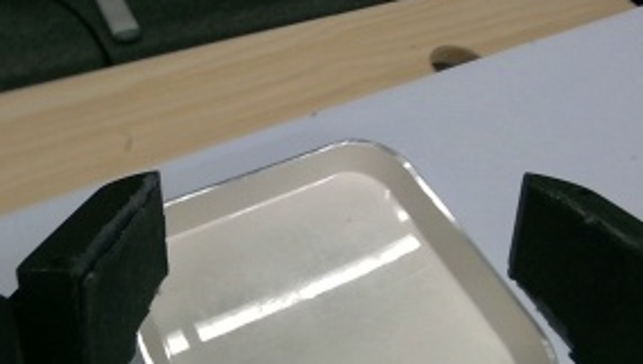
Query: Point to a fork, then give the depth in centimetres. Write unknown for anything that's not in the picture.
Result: unknown
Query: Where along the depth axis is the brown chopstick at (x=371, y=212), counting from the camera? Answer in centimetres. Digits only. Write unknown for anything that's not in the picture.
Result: unknown
